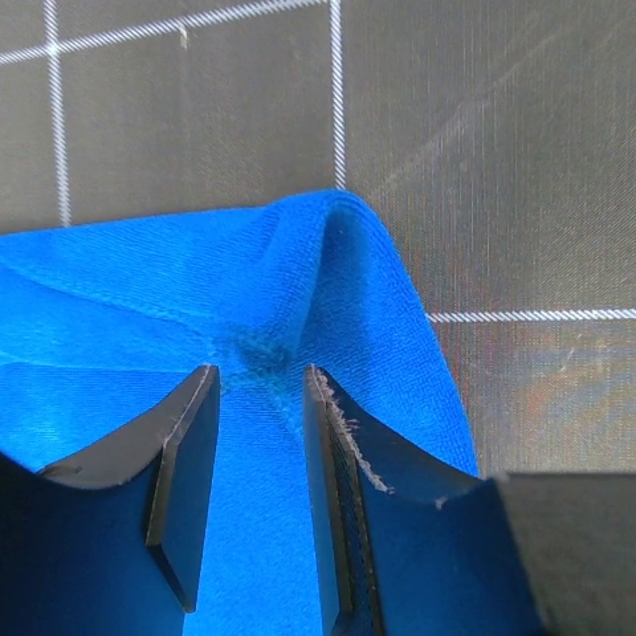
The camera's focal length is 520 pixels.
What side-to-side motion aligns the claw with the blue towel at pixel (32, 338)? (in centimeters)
Around 8.5 cm to the left.
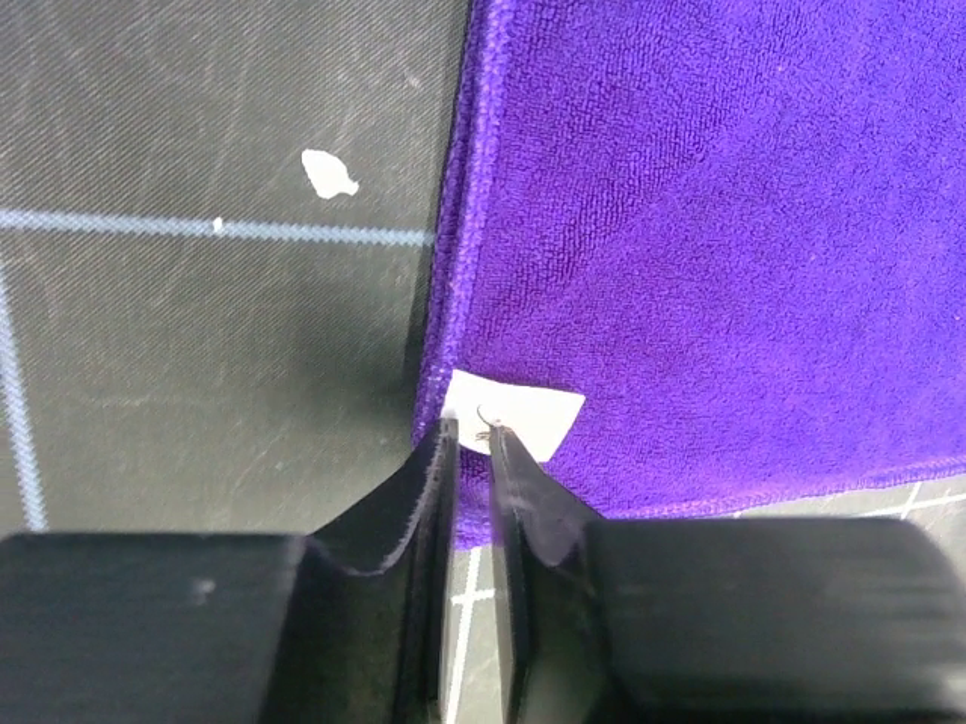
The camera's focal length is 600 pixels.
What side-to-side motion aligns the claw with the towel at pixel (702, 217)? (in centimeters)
Around 6.1 cm to the right.
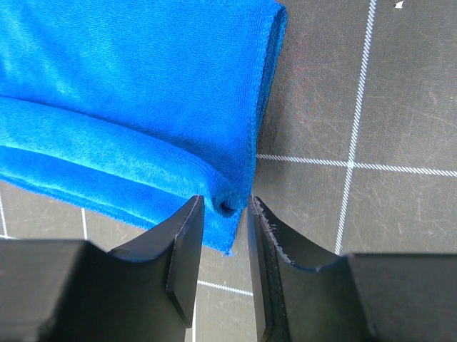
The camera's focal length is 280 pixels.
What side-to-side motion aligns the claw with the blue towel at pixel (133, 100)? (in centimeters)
Around 6.3 cm to the left.
